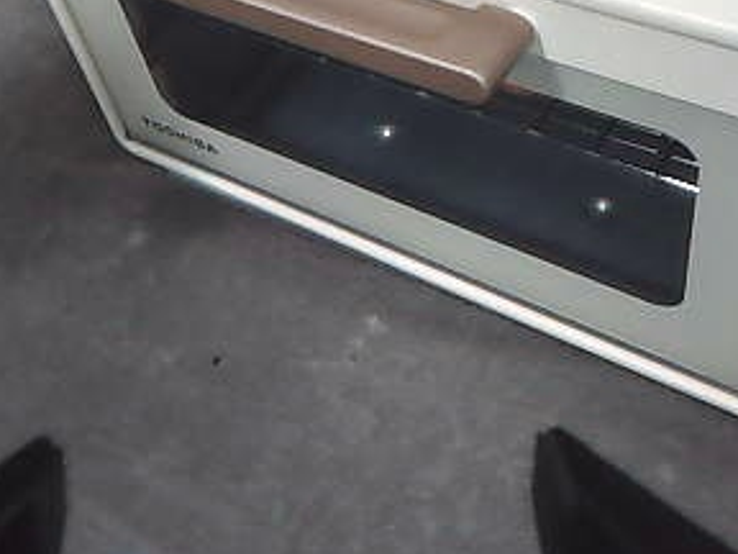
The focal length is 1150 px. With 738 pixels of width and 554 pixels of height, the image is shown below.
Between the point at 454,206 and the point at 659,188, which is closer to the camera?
the point at 659,188

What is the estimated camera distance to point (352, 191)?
1.474 feet

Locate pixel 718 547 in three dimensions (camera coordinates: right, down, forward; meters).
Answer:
(0.028, 0.022, 0.097)

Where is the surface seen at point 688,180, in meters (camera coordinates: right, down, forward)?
(0.090, -0.028, 0.335)

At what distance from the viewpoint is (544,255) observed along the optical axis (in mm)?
410

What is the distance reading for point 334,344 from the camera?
0.48 m

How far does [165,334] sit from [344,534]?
122 millimetres

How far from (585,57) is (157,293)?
260mm

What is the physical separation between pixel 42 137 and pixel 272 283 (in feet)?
0.53

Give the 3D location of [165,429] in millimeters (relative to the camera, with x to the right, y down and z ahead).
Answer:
(-83, 62, 472)

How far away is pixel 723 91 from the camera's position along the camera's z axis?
29.5cm

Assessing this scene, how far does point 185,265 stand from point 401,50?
236mm

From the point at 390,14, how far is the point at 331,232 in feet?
0.58

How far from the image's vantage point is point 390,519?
17.24 inches

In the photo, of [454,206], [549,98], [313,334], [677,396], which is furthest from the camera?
[313,334]

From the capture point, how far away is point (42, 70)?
1.993 ft

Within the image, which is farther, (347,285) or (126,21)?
(347,285)

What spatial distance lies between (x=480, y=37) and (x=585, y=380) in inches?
7.57

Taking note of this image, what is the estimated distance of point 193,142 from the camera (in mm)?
494

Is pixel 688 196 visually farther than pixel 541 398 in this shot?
No

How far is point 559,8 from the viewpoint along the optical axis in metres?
0.30

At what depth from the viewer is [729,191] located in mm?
328

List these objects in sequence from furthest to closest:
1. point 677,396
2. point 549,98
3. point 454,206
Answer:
point 677,396 > point 454,206 > point 549,98
